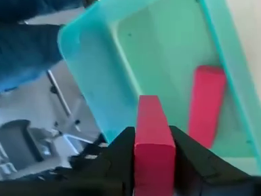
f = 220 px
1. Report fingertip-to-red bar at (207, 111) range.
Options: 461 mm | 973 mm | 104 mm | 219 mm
104 mm
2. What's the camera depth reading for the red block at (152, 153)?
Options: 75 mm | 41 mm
75 mm
